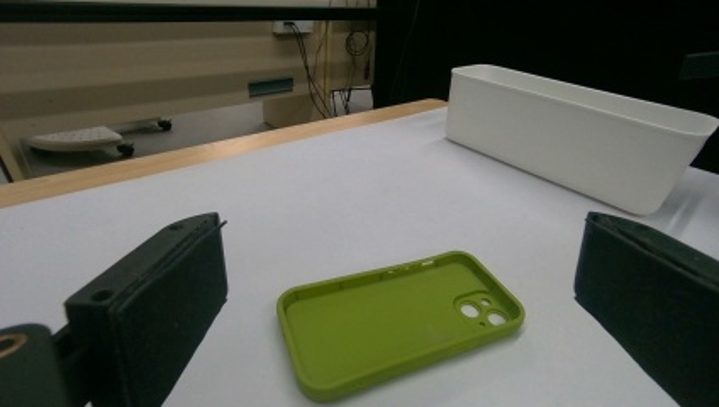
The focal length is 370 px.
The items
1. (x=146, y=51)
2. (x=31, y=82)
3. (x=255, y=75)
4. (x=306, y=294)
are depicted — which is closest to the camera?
(x=306, y=294)

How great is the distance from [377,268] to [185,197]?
0.20 metres

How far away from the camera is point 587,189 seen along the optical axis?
398 millimetres

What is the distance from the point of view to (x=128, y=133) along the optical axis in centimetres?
189.2

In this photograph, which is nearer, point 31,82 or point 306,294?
point 306,294

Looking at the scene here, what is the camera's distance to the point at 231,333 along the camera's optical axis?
22.3cm

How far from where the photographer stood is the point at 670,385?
2.62 inches

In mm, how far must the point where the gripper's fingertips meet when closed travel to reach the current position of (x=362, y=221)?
223

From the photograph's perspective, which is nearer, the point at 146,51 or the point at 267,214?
the point at 267,214

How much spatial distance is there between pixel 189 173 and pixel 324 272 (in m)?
0.21

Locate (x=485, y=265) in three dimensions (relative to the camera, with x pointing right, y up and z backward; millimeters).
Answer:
(101, -50, -295)

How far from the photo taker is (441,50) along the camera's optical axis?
4.208 feet

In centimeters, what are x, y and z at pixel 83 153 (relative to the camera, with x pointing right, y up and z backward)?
(-125.3, 22.6, -165.5)

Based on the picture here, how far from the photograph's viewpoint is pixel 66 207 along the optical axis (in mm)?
319

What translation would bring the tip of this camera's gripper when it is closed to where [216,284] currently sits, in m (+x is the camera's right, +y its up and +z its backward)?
(-0.043, -0.011, 0.029)

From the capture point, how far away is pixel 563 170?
0.41 metres

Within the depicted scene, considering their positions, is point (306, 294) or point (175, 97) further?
point (175, 97)

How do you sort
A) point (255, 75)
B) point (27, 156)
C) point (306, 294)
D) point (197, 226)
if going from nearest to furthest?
point (197, 226)
point (306, 294)
point (255, 75)
point (27, 156)

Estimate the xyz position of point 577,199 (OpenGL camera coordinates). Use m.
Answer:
(0.238, 0.004, -0.402)

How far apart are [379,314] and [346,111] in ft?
5.60

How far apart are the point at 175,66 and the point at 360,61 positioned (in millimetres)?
855

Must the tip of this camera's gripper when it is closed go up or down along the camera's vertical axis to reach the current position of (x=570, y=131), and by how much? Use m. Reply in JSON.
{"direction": "up", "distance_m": 0.084}

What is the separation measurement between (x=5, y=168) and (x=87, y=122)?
0.25 meters

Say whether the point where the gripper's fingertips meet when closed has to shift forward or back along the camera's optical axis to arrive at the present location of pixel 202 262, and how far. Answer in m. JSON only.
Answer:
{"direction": "back", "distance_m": 0.035}

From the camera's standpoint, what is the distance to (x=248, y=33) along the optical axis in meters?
1.40

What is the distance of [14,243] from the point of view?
27.5cm

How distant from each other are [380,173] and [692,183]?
394 millimetres
